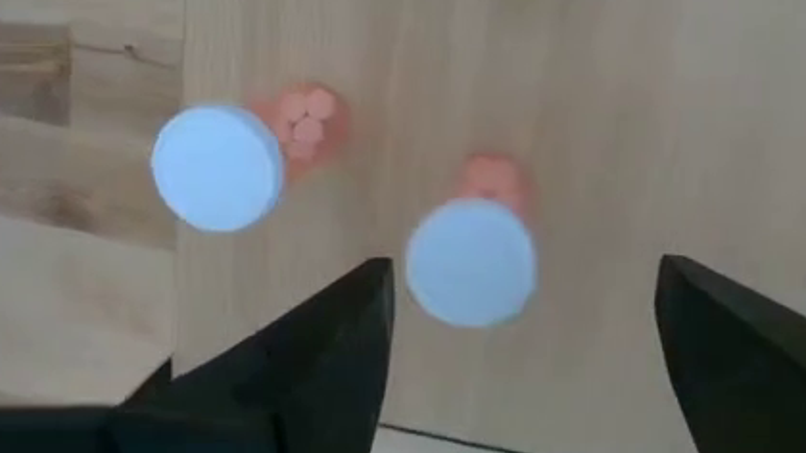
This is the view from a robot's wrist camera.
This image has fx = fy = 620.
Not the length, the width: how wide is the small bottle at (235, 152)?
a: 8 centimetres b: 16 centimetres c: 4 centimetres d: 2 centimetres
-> d
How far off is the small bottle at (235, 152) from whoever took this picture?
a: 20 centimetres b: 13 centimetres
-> b
